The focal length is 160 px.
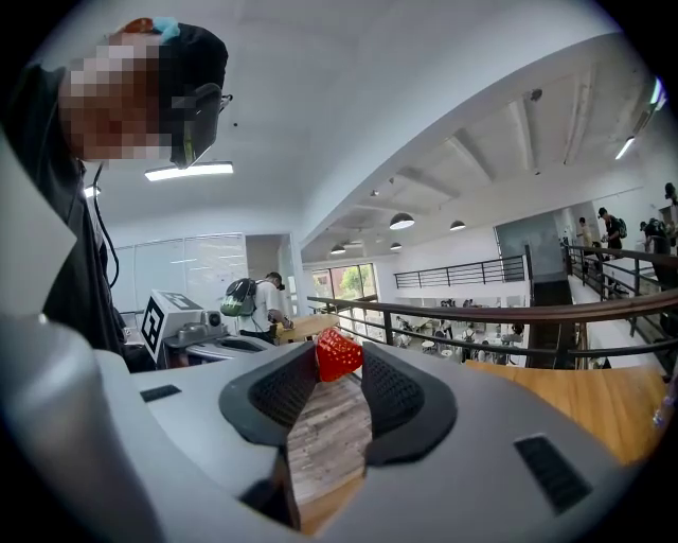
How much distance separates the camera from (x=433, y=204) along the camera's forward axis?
4.340 metres

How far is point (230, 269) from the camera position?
92.27 inches

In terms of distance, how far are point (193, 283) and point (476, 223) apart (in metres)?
6.889

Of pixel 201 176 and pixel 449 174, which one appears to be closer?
pixel 201 176

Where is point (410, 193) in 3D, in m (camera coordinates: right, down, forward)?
(1.884, -2.059, 3.762)

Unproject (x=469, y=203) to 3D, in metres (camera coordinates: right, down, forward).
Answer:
(3.915, -2.065, 3.803)

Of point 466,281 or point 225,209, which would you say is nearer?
point 225,209

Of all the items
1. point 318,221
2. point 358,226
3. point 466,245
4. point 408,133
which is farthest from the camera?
point 358,226

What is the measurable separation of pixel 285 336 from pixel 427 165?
399.3 cm

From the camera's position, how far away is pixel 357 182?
3.977 ft

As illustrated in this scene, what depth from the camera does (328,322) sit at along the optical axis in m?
1.930

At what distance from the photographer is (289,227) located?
107.03 inches

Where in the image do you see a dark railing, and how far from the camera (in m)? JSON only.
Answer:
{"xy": [477, 310], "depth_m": 0.732}

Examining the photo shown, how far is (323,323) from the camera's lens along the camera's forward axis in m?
1.914

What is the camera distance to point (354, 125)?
44.77 inches

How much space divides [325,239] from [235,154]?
3.935 m

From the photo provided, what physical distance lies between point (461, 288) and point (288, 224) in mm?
5309

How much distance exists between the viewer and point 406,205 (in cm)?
436.0

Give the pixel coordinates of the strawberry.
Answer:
(338, 351)
